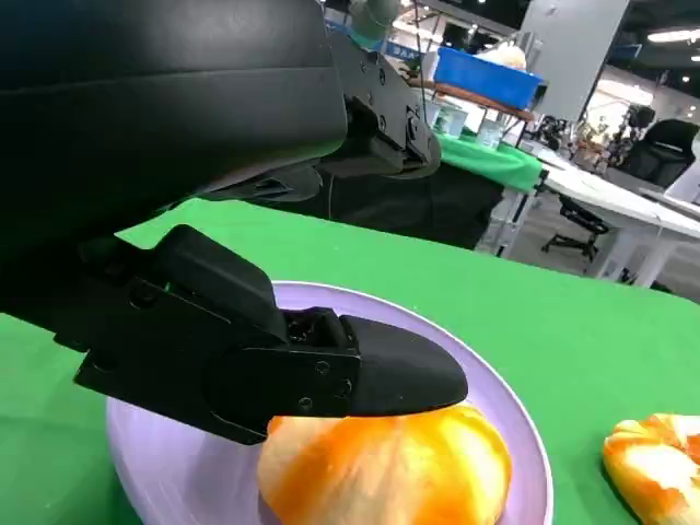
The scene depth at the plate at (523, 422) is 22.0 centimeters.
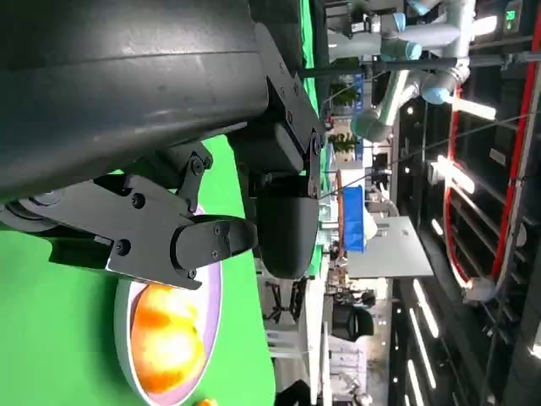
The scene depth at the plate at (213, 309) is 41.8 centimeters.
